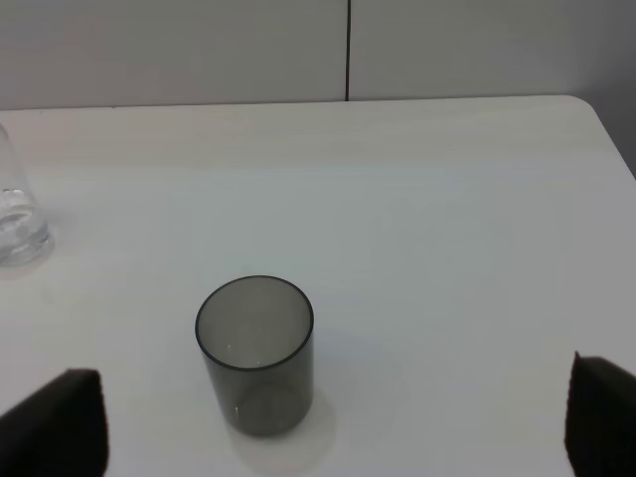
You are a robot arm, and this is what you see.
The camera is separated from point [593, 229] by 0.531 metres.
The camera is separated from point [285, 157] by 0.618 metres.
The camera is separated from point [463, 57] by 0.657 metres.
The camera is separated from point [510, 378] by 0.429 metres.
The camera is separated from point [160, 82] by 0.667 metres.
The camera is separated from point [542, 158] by 0.604 metres.
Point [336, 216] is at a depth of 0.553 metres.
